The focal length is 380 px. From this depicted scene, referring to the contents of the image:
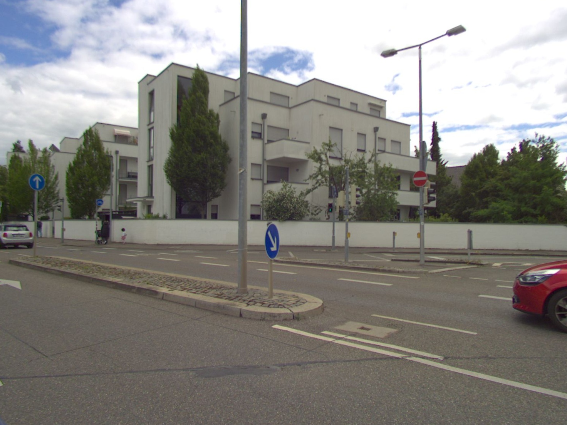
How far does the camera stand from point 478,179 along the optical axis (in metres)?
33.3

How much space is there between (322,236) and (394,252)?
446 cm

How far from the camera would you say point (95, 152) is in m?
36.4

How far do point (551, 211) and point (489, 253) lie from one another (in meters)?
6.04

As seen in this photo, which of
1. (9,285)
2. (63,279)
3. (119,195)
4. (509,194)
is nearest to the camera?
(9,285)

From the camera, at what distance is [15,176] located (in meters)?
42.9

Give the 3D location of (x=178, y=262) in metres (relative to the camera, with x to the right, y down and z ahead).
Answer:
(-3.96, 1.83, 14.49)

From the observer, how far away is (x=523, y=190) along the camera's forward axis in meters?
27.8

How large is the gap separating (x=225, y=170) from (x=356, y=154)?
8.78m

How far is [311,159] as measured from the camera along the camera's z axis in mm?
27225

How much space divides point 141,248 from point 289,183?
10343mm

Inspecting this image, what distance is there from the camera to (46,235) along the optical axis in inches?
1451

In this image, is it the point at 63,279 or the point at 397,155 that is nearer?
the point at 63,279

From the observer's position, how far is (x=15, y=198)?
42366 mm

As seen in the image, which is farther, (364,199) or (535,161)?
(535,161)

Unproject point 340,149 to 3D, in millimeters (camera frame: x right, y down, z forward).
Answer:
(4324, -4604, 29057)

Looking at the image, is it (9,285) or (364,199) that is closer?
(9,285)

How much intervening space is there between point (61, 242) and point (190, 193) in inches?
464

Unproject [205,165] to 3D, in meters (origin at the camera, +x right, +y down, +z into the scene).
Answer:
(-4.98, -2.92, 24.59)

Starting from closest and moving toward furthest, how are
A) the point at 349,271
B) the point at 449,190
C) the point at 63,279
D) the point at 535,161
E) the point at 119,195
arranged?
the point at 63,279, the point at 349,271, the point at 535,161, the point at 449,190, the point at 119,195

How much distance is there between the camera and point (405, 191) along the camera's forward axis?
3217 cm

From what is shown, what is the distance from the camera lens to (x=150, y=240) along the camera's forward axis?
24.5 meters

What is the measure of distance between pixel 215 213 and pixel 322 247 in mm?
9258
